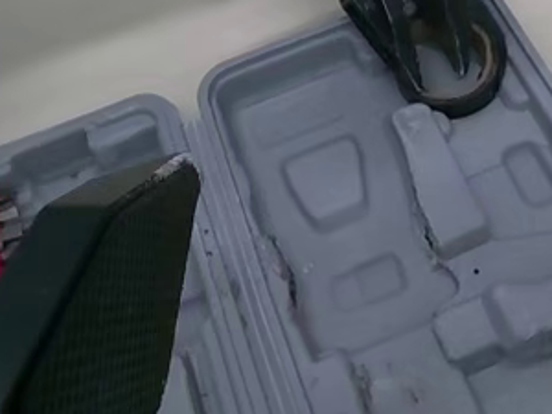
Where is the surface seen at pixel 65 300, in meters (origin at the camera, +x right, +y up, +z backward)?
(-0.018, -0.008, -0.066)

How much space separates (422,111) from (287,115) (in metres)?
0.052

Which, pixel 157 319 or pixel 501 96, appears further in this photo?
pixel 501 96

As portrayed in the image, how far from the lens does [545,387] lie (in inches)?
8.43

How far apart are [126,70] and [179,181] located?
0.221 metres

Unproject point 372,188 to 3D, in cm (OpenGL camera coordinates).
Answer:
(3.4, 0.6, -25.2)

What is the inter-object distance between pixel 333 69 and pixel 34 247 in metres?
0.213

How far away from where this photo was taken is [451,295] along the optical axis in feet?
0.761

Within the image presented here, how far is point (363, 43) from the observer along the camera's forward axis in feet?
0.877

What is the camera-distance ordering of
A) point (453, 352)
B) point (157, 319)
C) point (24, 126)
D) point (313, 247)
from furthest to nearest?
point (24, 126) → point (313, 247) → point (453, 352) → point (157, 319)

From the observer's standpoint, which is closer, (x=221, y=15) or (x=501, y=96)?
(x=501, y=96)

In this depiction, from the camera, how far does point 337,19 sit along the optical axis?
266 millimetres

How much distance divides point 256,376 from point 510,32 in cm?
14.7

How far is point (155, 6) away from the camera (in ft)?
1.037

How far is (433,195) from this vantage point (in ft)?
0.772

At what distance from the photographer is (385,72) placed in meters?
0.269

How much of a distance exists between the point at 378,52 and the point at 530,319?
10.6cm

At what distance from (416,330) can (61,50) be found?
7.54 inches

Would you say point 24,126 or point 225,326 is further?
point 24,126

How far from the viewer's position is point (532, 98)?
0.798ft

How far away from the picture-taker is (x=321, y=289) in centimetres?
24.2

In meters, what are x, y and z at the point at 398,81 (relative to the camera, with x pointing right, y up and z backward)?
(0.044, 0.045, -0.255)

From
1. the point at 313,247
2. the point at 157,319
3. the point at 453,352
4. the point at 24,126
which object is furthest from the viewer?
the point at 24,126
